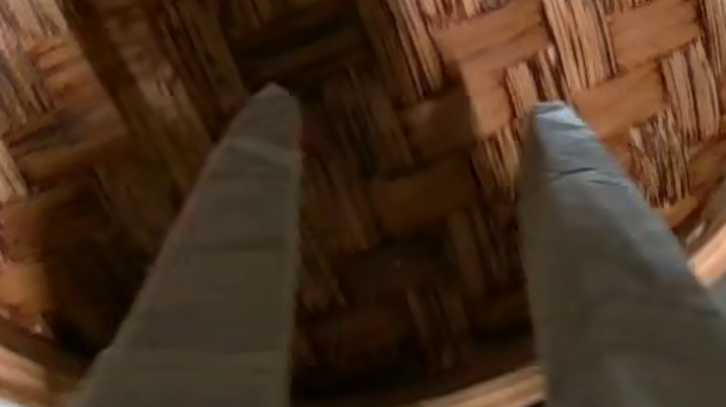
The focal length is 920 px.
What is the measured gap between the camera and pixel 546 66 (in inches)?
7.85

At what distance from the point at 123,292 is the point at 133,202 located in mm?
20

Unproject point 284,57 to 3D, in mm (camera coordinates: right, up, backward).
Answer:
(-16, 30, -185)

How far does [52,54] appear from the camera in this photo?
6.88 inches

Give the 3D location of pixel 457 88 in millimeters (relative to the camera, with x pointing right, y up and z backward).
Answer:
(20, 25, -196)

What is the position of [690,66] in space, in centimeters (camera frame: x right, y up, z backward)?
(7.4, 3.1, -21.0)

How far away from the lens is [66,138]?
180mm

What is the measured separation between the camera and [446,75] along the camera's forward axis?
0.20 m

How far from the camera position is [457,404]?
0.685ft

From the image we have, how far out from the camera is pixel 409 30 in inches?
7.47

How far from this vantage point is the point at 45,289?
0.615 feet

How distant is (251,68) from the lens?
18.4 centimetres

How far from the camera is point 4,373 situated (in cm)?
18.2
